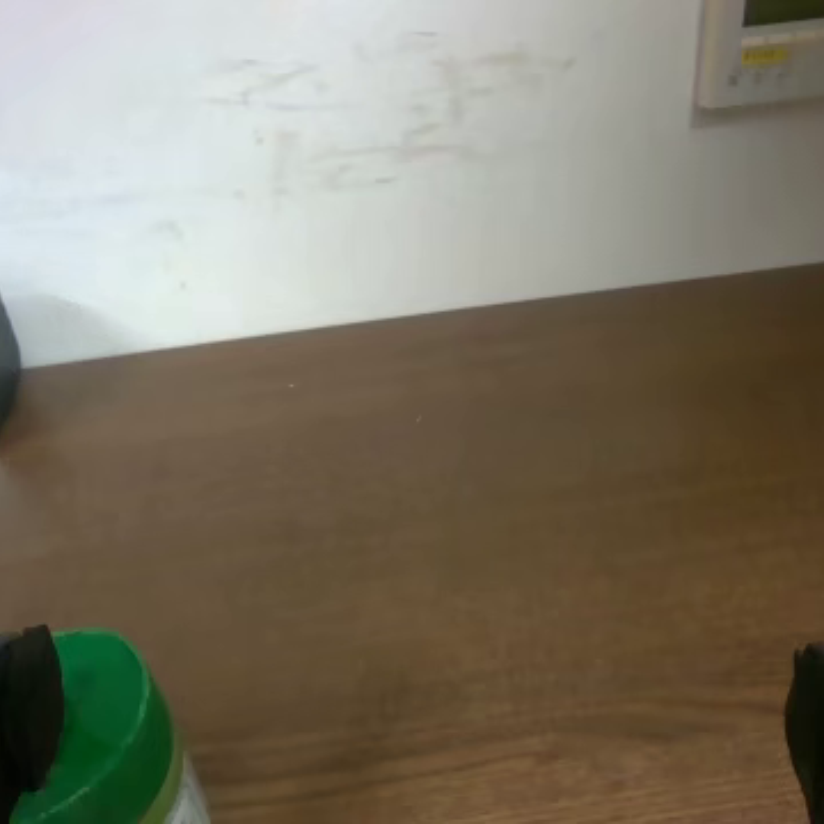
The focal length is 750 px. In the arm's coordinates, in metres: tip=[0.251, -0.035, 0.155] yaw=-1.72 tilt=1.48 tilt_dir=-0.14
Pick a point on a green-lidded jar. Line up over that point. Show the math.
Green-lidded jar: at (120, 781)
Going straight down, the gripper lands: below the picture
Error right in the picture ≈ -0.083 m
Error up in the picture ≈ 0.051 m
Picture right, in the arm's axes = (cos(yaw), sin(yaw)) = (cos(-1.72), sin(-1.72)) = (-0.149, -0.989)
Picture up, in the arm's axes = (-sin(yaw), cos(yaw)) = (0.989, -0.149)
Move = error right × picture right + error up × picture up = -0.083 × (-0.149, -0.989) + 0.051 × (0.989, -0.149) = (0.063, 0.074) m
Target = tip + move = (0.251, -0.035) + (0.063, 0.074) = (0.314, 0.039) m
Length of the move = √(0.063² + 0.074²) = 0.097 m
Lined up already (within 0.02 m)? 0.097 ≥ 0.02, so no
